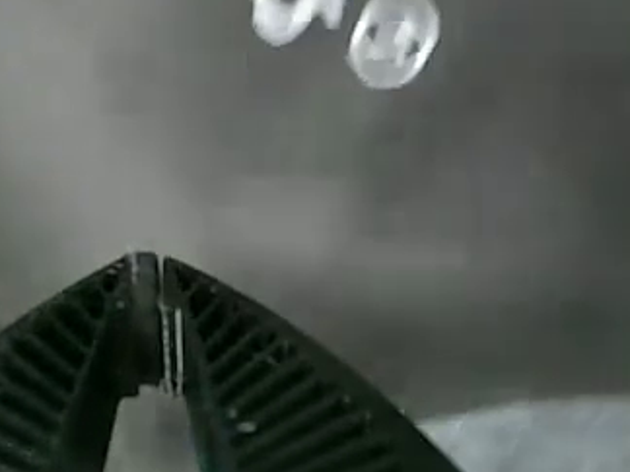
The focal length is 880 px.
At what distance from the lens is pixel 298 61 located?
13.9 cm

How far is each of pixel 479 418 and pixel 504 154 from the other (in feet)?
0.177

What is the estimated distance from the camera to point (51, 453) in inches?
3.51

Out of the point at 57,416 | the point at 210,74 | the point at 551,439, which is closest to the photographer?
the point at 57,416

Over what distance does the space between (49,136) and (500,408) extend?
0.320 feet

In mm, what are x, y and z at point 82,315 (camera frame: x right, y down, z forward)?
(-29, 10, 112)

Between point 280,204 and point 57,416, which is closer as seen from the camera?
point 57,416

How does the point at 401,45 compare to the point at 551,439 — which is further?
the point at 551,439

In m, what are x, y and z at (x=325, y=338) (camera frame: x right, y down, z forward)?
(0.002, 0.018, 0.164)

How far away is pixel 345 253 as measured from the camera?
156 millimetres

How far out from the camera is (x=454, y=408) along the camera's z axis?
17.5cm

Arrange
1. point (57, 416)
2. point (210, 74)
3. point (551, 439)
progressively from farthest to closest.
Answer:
point (551, 439) > point (210, 74) > point (57, 416)

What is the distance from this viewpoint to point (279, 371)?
0.339 ft

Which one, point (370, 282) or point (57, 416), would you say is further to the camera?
point (370, 282)

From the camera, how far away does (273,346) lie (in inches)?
4.22

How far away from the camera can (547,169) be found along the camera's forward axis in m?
0.153

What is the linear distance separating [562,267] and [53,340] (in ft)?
0.304

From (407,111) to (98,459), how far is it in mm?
73

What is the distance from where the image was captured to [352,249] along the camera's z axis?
0.156 m

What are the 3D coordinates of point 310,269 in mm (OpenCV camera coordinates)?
(-1, 6, 156)

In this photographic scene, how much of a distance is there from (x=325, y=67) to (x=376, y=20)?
0.035 feet

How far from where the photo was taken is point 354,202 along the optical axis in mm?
152

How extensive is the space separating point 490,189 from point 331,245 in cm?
2.8
